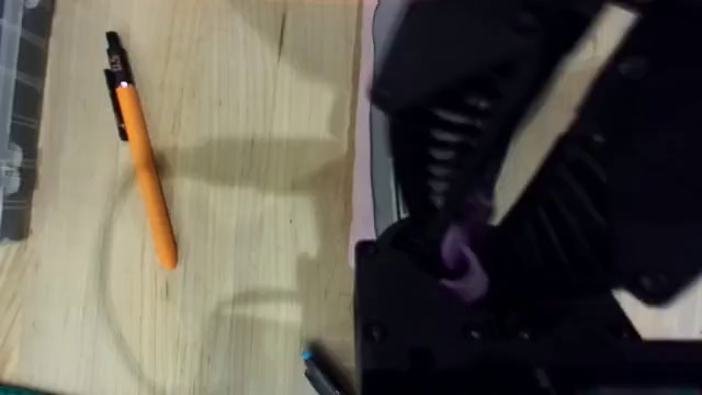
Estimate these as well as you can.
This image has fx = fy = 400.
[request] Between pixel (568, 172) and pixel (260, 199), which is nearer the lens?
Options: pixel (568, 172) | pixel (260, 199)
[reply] pixel (568, 172)
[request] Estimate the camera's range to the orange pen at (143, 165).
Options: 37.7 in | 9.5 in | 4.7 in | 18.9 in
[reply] 9.5 in
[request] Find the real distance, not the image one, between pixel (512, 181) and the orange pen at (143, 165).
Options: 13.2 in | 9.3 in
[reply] 9.3 in
